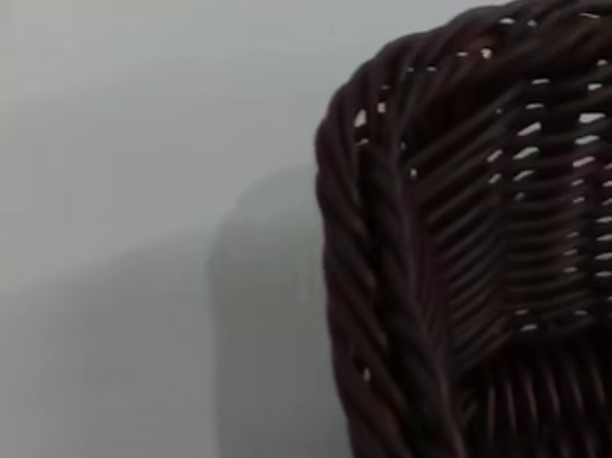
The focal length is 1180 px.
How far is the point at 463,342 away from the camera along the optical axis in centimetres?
32.0

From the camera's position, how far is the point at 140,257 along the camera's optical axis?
363 millimetres

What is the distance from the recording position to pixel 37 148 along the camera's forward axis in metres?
0.382

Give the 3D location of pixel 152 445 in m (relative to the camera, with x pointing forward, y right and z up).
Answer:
(0.326, -0.043, -0.060)

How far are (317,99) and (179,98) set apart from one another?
0.047 metres

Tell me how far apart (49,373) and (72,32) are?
0.438 feet

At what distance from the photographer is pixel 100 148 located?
15.12 inches

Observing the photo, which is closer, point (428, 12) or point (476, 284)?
point (476, 284)

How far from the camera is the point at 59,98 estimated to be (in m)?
0.395

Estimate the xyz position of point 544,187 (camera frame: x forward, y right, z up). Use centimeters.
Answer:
(30.2, 5.9, 1.0)

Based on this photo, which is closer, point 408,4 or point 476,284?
point 476,284

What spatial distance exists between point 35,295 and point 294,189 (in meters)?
0.089

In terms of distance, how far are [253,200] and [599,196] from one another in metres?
0.113

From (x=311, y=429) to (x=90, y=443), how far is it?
0.204 ft

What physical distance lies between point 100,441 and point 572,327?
13.5 cm

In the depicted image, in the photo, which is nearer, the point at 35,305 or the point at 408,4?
the point at 35,305

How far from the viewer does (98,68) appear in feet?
1.321

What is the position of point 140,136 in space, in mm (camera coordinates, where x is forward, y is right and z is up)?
(388, -54, 31)

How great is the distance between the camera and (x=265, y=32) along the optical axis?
41.6 centimetres

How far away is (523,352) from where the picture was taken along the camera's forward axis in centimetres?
33.4

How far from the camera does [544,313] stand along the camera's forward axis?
13.09 inches
